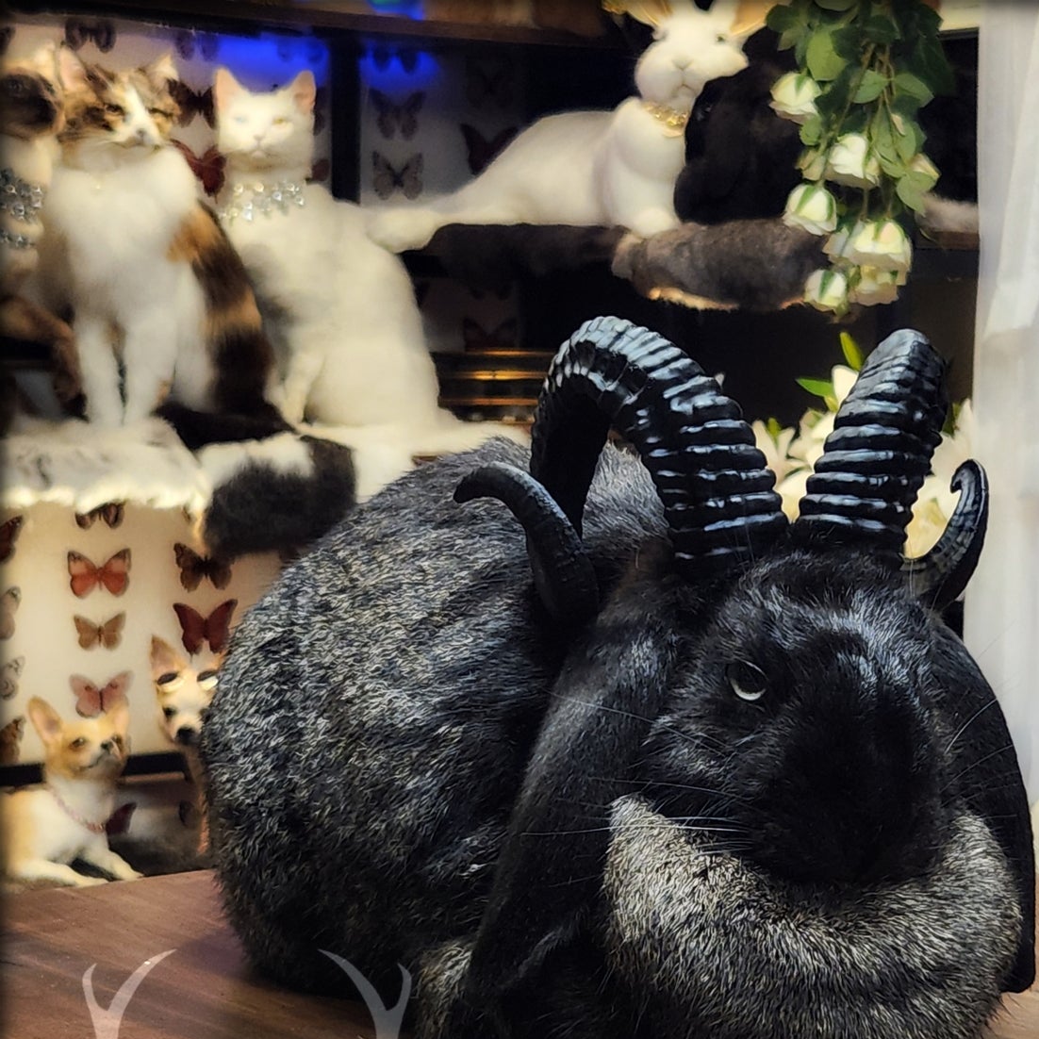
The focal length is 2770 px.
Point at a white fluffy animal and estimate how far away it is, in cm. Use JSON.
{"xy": [318, 272], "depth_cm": 233.6}
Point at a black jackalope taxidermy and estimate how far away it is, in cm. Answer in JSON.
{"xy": [637, 753], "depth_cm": 129.9}
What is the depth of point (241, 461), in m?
2.247
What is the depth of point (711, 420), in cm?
128.0
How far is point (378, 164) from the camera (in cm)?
251.4
